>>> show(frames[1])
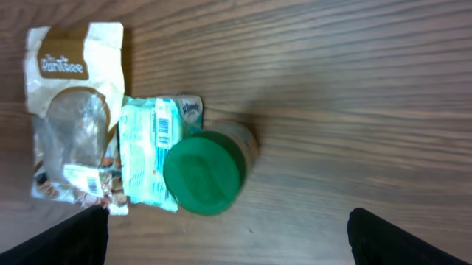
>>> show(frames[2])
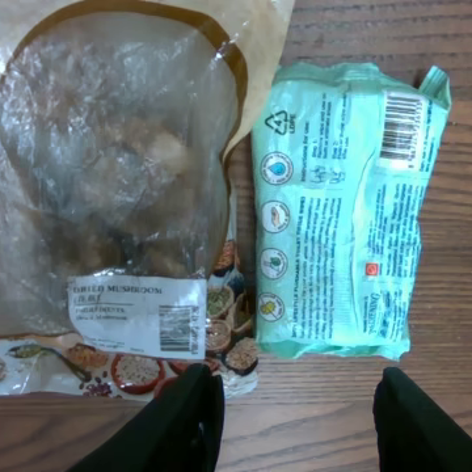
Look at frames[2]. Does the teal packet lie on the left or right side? right
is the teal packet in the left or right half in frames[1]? left
